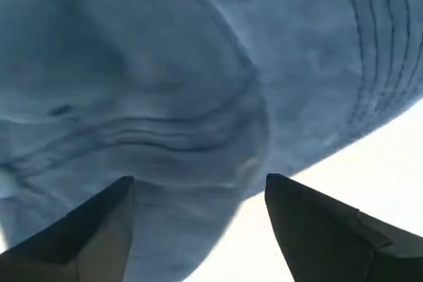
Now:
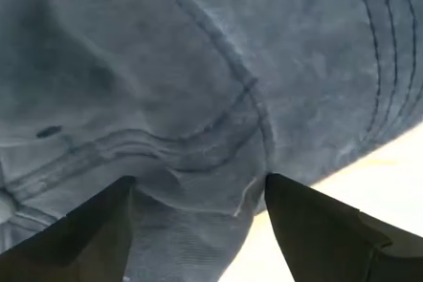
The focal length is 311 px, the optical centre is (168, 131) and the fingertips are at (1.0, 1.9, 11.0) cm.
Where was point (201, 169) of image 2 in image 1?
[198, 156]
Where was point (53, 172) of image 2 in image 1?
[57, 151]
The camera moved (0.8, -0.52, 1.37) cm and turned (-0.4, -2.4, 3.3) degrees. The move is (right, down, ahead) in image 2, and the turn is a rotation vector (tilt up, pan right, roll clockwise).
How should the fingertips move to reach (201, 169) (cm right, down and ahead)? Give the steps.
In image 1: (198, 156)
Lens distortion: small
Without the rotation = (198, 156) rotated by (0.4, 2.4, -3.3) degrees = (213, 152)
Shift in y = 152 - 169 = -17 px
Pixels from centre = 152 - 131 = 21 px
Depth = (focal length × move down - pixels from centre × move ahead) / shift = (311 × (-0.52) - 21 × 1.37) / (-17) = (-161.72 - 28.77) / (-17) = -190.49 / (-17) = 11.2 cm
Right of the camera = (x - centre x) × depth / focal length = (201 - 168) × 11.2 / 311 = 1.2 cm
Down from the camera = (y - centre y) × depth / focal length = (169 - 131) × 11.2 / 311 = 1.4 cm
Offset = (right, down, depth) - fingertips = (1.2, 1.4, 11.2) - (1.0, 1.9, 11.0) = (0.2, -0.5, 0.2) cm
If I closed now, would that point be between the fingertips? yes
